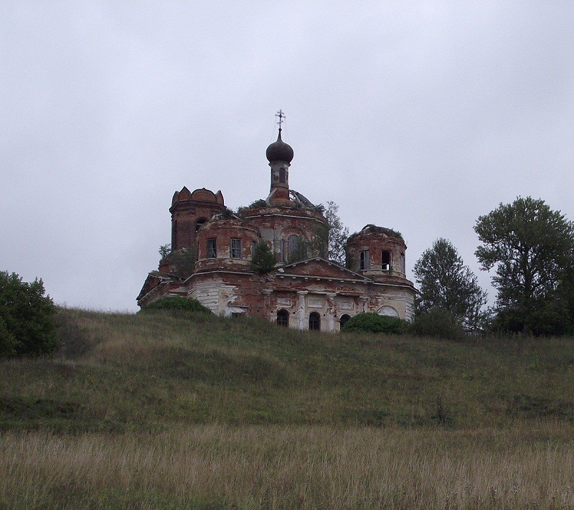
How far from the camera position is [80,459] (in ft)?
33.1

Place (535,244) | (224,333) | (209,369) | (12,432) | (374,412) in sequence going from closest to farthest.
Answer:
1. (12,432)
2. (374,412)
3. (209,369)
4. (224,333)
5. (535,244)

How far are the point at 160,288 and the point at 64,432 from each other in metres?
31.3

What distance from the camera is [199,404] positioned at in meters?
19.2

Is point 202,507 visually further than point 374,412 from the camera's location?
No

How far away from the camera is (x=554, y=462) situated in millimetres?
11578

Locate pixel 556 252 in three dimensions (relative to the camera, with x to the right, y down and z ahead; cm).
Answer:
(1521, -12, 4156)

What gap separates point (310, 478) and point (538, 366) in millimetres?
20994

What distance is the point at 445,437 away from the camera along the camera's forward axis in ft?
51.1

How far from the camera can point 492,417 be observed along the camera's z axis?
19625 millimetres

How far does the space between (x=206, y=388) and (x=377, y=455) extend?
9.78 meters

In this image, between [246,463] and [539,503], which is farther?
[246,463]

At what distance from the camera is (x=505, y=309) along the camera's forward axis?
4166 centimetres

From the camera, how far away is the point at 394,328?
3756 centimetres

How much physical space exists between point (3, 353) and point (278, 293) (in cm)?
2020

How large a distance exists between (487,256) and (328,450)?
32.0m

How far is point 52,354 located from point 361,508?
17321 mm

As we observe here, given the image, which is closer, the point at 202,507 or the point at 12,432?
the point at 202,507

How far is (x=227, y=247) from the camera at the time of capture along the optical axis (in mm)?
40688

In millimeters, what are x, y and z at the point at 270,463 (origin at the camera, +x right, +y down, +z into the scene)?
(-242, 3127, 11023)

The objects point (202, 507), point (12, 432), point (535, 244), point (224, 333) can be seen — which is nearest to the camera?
point (202, 507)

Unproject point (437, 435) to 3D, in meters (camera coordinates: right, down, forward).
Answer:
(3.29, 3.94, 16.09)

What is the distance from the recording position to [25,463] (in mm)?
9656
